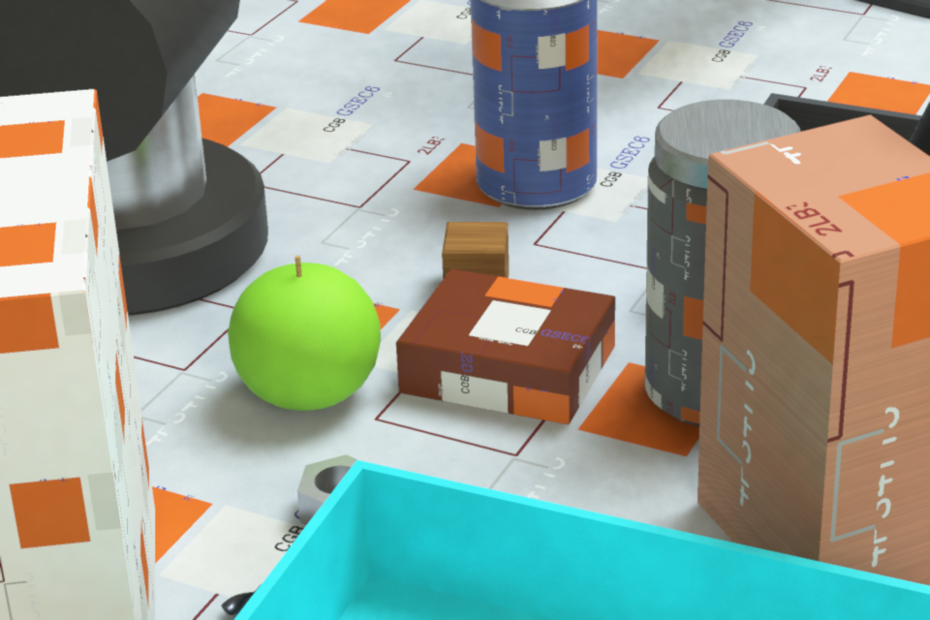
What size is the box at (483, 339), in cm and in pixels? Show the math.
Actual span ≈ 9.4 cm
Edge pixels: (408, 326), (604, 362)
Span in pixels = √((604 - 408)² + (362 - 326)²) = 199 px
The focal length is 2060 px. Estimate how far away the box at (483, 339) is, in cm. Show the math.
Distance = focal length · actual span / span in pixels = 2060 · 9.4 / 199 = 97.3 cm
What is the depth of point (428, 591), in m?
0.830
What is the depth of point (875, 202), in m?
0.753
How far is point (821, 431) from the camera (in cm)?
76.0
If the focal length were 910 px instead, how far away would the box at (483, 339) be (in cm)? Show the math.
Distance = focal length · actual span / span in pixels = 910 · 9.4 / 199 = 43.0 cm
